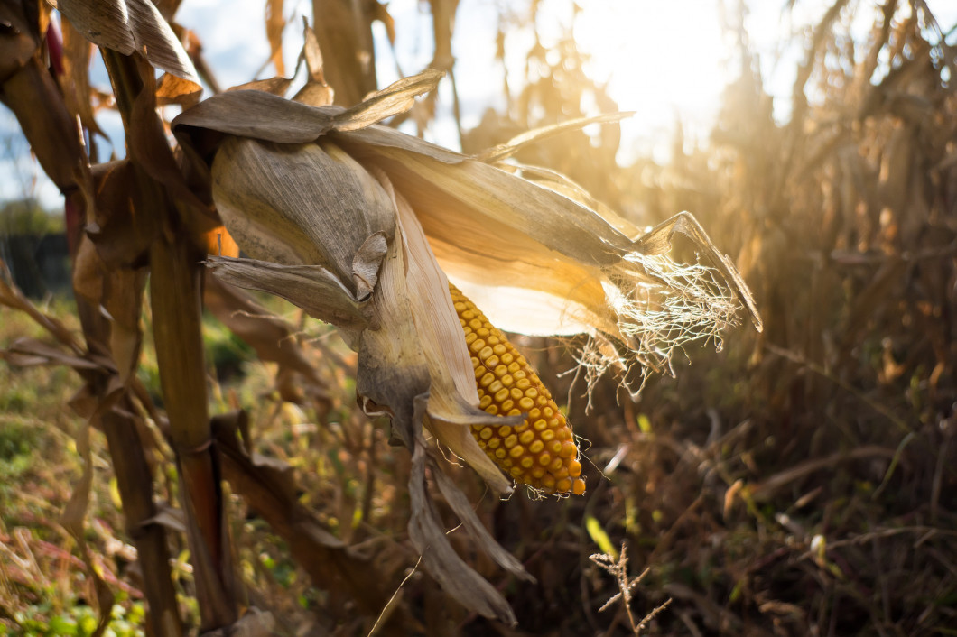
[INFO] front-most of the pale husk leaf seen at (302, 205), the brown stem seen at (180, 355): pale husk leaf
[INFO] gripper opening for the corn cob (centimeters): 4
